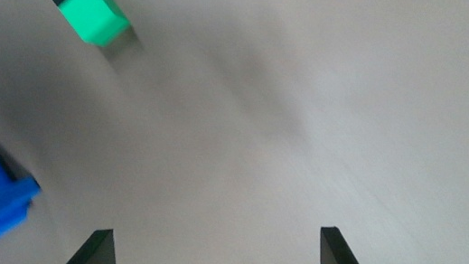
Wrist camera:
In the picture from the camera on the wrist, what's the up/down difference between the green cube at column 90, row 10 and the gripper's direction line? 0.124 m up in the wrist view.
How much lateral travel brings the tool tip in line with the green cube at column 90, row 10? For the green cube at column 90, row 10: 0.112 m to the left.
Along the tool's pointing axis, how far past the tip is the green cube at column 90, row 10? Around 0.141 m to go.
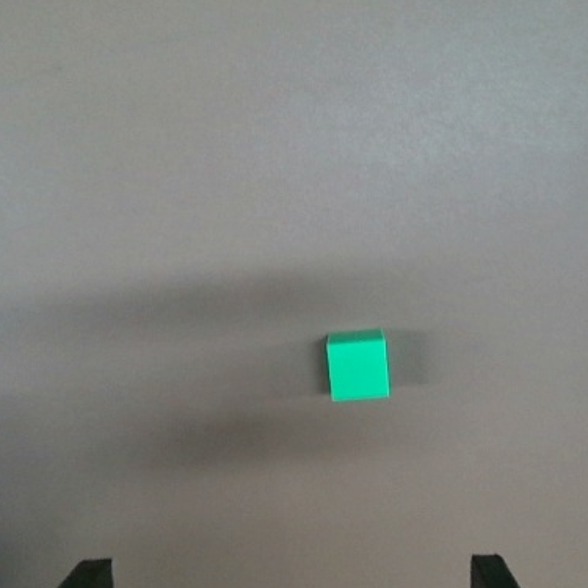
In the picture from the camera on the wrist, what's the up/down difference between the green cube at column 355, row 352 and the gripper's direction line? 0.031 m up in the wrist view.
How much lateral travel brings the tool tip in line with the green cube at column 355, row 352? For the green cube at column 355, row 352: 0.026 m to the right.
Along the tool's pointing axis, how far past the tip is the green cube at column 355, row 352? Around 0.214 m to go.
